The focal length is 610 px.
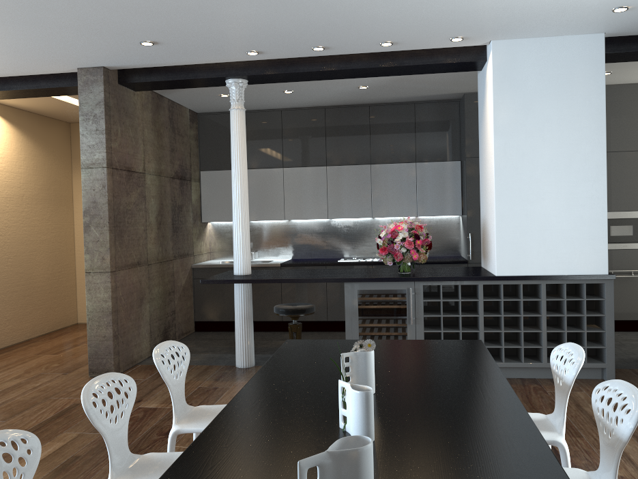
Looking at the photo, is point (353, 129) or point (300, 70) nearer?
point (300, 70)

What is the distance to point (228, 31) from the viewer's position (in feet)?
15.7

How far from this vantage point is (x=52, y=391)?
5436 millimetres

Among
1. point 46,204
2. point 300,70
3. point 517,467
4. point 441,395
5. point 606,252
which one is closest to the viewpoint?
point 517,467

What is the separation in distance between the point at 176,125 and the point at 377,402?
589 cm

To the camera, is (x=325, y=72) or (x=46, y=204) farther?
(x=46, y=204)

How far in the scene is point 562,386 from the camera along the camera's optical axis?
2.93m

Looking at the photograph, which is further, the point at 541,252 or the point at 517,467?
the point at 541,252

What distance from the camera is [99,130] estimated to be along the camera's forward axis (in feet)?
19.0

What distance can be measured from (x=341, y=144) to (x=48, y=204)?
413 cm

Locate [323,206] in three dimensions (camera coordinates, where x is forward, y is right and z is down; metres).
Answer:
(8.23, 0.06, -0.45)

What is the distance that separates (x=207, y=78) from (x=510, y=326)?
374cm

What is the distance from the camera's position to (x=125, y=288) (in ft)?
20.1

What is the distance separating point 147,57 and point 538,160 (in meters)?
3.61

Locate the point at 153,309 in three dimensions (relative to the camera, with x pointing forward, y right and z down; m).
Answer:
(6.80, -1.86, 0.79)

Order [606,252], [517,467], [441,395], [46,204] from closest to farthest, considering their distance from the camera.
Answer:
[517,467] < [441,395] < [606,252] < [46,204]

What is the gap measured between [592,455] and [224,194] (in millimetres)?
5887

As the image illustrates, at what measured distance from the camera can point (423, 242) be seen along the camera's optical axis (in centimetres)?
569

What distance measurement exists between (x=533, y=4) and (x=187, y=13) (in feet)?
8.23

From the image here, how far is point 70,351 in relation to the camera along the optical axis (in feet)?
23.3

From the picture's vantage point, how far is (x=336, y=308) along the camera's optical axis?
7838mm

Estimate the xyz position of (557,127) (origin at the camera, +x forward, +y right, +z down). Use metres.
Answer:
(5.23, 2.06, -0.96)

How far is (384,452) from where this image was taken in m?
1.97
